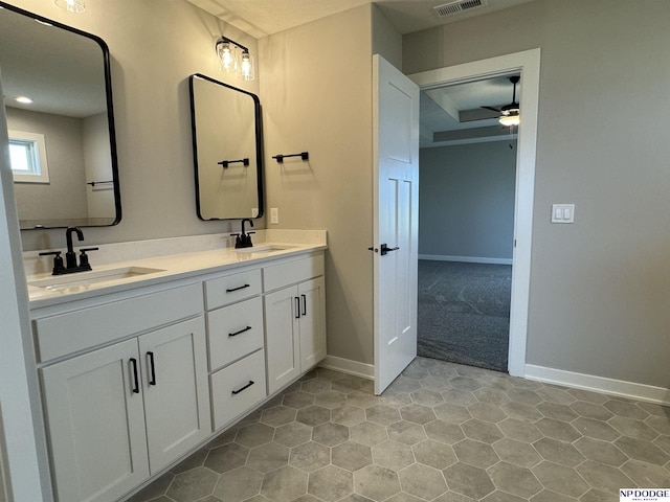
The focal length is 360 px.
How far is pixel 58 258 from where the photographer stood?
1.57 metres

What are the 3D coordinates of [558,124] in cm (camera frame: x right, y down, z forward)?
(138, -78, 222)

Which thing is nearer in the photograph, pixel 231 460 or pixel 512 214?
pixel 231 460

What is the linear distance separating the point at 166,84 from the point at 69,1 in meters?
0.55

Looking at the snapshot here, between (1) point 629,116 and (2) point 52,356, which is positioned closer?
(2) point 52,356

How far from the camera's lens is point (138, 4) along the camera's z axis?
1903 mm

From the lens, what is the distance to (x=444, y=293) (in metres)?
4.72

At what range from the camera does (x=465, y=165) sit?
718cm

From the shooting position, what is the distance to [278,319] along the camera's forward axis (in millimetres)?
2152

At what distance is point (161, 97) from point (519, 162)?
222cm

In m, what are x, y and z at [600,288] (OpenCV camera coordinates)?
(1.63, 0.23, 2.21)

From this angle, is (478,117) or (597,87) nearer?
(597,87)

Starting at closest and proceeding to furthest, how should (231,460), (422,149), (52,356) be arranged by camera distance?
(52,356) → (231,460) → (422,149)

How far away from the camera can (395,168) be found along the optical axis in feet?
7.59

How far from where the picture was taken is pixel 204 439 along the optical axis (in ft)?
5.59

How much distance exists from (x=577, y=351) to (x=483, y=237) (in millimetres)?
5084

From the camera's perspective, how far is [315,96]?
2490 millimetres

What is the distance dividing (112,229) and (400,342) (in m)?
1.89

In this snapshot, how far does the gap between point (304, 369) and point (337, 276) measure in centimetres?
67

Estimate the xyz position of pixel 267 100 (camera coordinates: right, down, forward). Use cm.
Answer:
(-50, -112, 269)

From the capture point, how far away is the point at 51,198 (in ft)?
5.34

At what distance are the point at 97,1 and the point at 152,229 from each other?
1137mm

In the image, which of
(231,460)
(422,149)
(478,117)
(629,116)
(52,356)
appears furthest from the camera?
(422,149)
